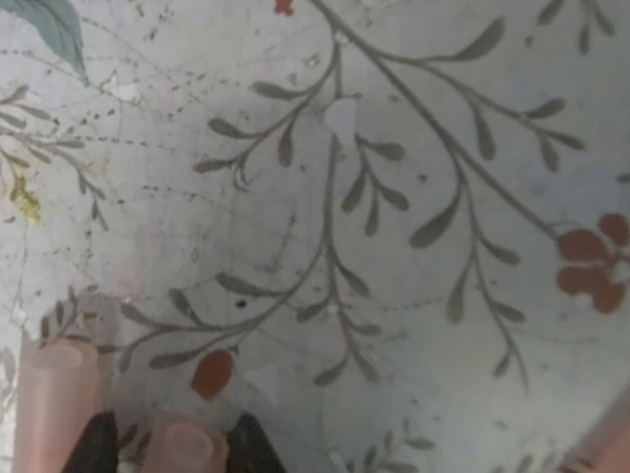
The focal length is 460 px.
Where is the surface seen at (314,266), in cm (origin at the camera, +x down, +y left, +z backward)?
(0.5, 0.1, -9.9)

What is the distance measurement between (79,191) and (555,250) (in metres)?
0.095

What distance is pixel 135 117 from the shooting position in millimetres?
86

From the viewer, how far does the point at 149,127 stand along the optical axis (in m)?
0.087

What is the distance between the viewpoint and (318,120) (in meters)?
0.094

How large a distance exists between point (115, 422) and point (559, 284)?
0.303 ft

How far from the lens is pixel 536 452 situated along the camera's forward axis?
0.116 m

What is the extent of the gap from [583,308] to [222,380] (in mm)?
73

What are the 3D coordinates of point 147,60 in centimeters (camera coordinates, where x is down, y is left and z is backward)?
(-3.3, 3.3, -8.4)

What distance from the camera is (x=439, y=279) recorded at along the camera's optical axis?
0.346ft

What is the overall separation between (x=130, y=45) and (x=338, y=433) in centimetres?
8.6

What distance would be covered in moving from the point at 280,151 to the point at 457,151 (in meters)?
0.034

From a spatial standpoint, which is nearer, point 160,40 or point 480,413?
point 160,40

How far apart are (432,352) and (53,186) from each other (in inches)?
3.29

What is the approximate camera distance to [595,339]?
0.376 feet

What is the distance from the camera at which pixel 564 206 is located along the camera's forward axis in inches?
4.26

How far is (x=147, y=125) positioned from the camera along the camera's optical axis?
0.086 meters

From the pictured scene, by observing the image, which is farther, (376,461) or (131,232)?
(376,461)

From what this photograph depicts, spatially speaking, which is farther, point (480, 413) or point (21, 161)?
point (480, 413)

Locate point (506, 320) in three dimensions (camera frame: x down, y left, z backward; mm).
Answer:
(15, -35, -110)

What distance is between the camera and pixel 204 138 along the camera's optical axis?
0.090 meters
